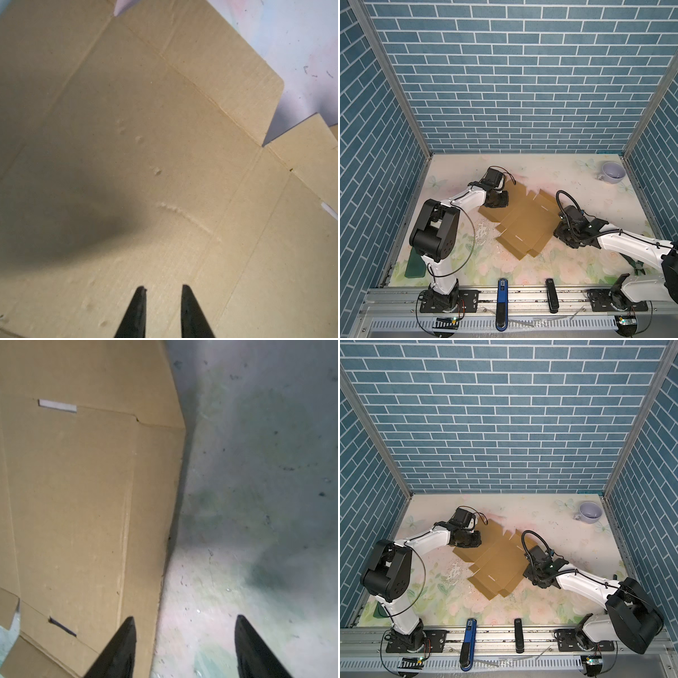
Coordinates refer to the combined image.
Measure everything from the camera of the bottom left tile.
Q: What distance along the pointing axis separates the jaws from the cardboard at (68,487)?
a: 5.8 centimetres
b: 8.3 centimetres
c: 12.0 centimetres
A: b
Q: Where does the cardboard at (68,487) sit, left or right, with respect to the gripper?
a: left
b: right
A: a
